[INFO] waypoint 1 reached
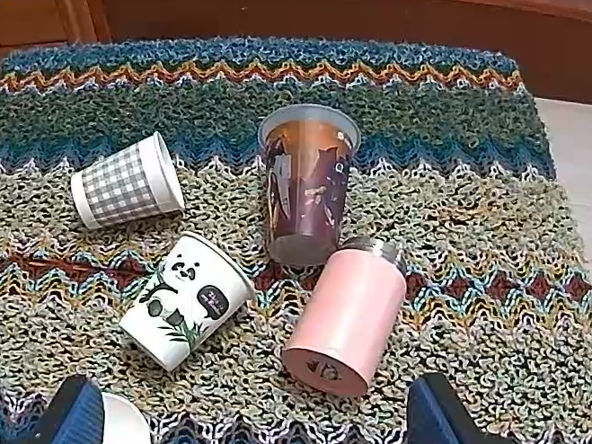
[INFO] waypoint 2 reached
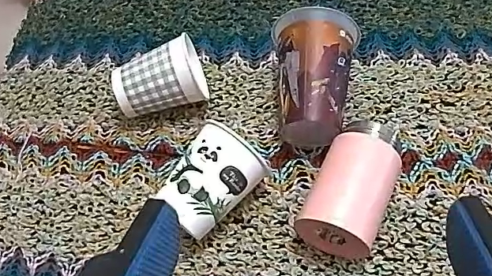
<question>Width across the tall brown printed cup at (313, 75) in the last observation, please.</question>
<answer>Side to side, the width of the tall brown printed cup at (313, 75) in the last observation is about 6.6 cm.</answer>
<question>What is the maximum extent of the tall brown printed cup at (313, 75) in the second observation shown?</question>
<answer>Measured along its longest side, the tall brown printed cup at (313, 75) in the second observation shown is about 13.6 cm.</answer>
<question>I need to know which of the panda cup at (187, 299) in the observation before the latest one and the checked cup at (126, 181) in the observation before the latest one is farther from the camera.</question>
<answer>Between the panda cup at (187, 299) in the observation before the latest one and the checked cup at (126, 181) in the observation before the latest one, the object deeper in the scene is the checked cup.</answer>
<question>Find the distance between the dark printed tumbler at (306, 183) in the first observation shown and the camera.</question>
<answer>Along the camera's viewing axis, the dark printed tumbler at (306, 183) in the first observation shown is 42.7 cm out.</answer>
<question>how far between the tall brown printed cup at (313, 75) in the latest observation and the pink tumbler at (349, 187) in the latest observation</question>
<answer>The distance of the tall brown printed cup at (313, 75) in the latest observation from the pink tumbler at (349, 187) in the latest observation is about 11.3 cm.</answer>
